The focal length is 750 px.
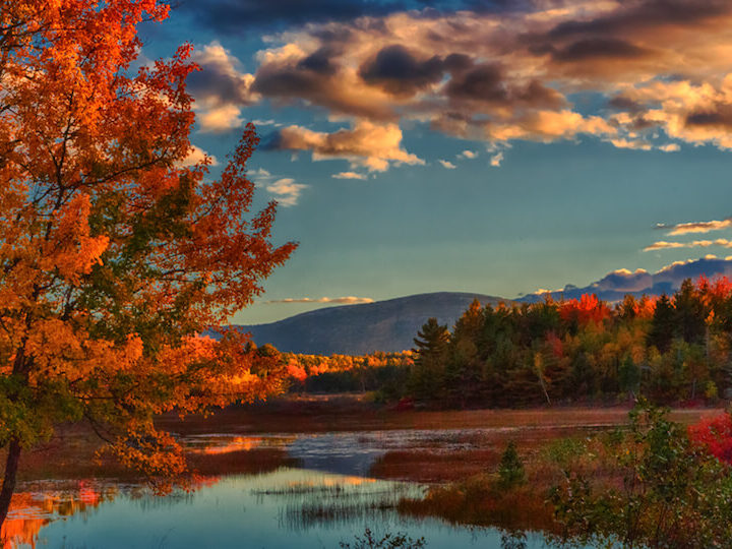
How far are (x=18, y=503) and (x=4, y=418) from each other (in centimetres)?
2099

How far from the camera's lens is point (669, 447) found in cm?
1380

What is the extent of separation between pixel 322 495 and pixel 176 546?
942cm

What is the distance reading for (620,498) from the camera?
15.5 metres

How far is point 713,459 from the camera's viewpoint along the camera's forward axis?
16062 millimetres

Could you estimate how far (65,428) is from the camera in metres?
74.9

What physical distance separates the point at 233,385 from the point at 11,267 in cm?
549

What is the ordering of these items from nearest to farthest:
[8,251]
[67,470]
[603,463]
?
[8,251] → [603,463] → [67,470]

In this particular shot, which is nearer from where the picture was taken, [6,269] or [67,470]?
[6,269]

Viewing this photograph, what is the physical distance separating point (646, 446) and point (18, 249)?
40.6 feet

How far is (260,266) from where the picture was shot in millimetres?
17625

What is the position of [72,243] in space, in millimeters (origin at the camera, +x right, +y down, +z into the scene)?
(-5574, -589, 14172)

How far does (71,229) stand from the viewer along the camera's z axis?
14070 mm

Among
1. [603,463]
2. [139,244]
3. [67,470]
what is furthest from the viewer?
[67,470]

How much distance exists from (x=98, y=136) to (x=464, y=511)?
61.1 ft

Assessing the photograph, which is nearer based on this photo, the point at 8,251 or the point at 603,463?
the point at 8,251

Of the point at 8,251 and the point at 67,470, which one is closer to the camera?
the point at 8,251

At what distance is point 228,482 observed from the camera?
127ft

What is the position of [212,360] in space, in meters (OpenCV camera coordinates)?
(-3.54, 1.99, 17.25)

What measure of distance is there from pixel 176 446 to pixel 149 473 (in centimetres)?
98

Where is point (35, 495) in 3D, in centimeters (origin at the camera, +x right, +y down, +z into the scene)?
(-1503, 1004, 3388)

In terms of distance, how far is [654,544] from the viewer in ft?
51.5

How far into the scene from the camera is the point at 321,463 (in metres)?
46.9
